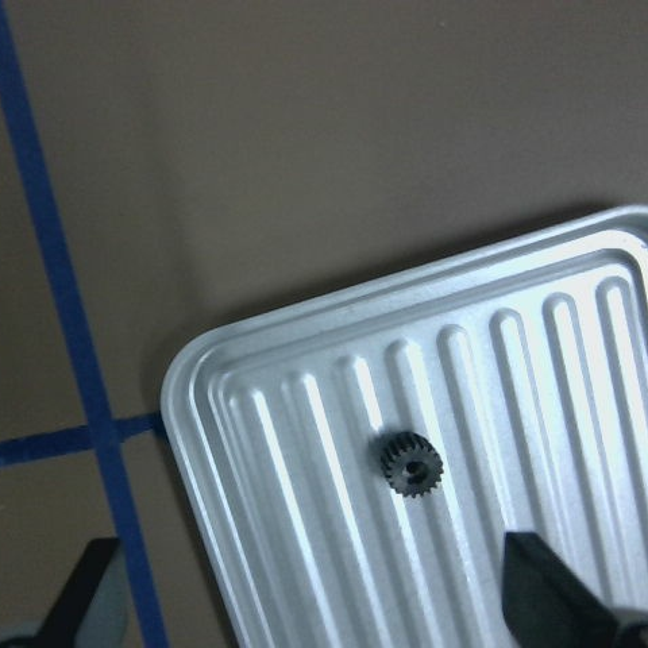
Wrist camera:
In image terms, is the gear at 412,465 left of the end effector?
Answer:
nope
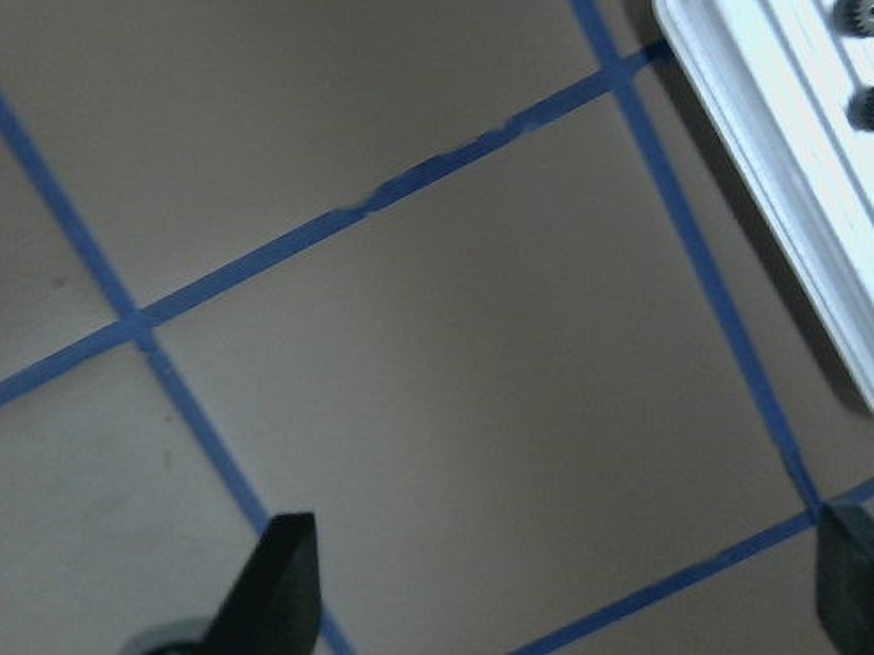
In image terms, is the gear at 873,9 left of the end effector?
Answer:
nope
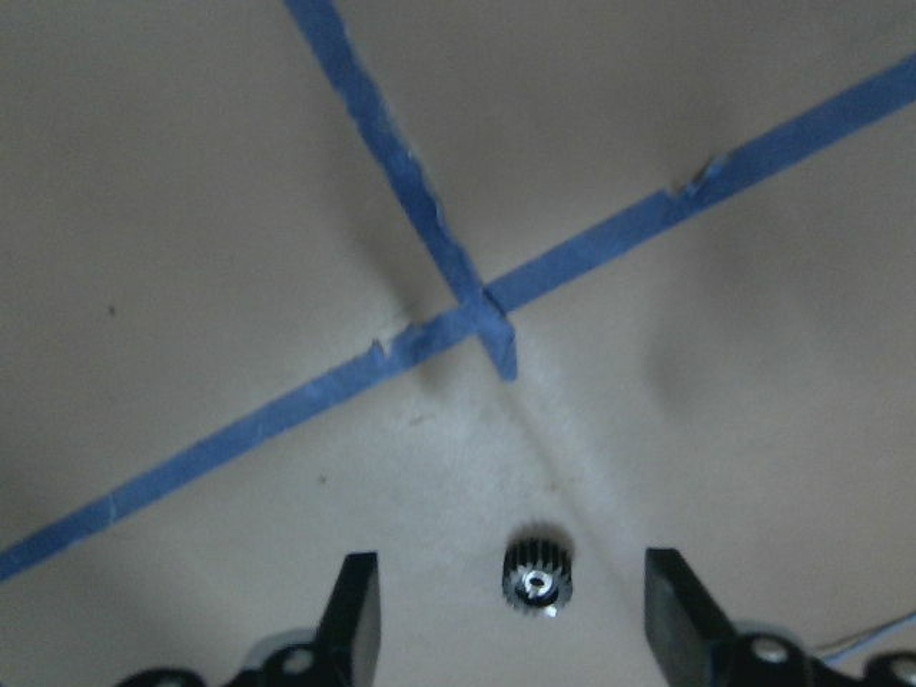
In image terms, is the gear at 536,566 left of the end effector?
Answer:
nope
